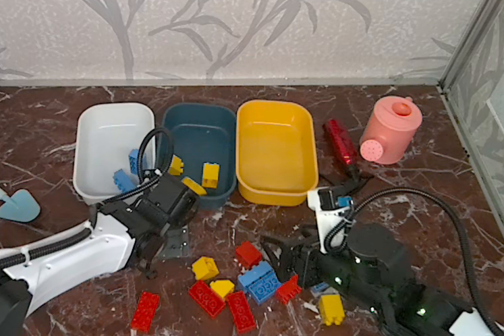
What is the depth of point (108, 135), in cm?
112.0
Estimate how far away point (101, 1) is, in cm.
109.1
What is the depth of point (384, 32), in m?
1.168
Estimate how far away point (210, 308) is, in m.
0.858
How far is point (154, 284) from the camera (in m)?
0.909
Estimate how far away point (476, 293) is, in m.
0.579
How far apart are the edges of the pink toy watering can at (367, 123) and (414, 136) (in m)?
0.099
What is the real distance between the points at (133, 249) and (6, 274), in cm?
18.4
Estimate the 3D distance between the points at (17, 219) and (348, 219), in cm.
64.1
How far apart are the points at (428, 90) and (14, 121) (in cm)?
100.6
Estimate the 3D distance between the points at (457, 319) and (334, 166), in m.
0.511
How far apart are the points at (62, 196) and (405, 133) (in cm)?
71.9
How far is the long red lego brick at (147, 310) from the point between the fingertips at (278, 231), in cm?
26.9
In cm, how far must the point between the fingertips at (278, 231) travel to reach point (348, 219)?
14.3
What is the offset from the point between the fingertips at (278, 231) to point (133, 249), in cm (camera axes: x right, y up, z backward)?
-21.4, 1.4, 17.7
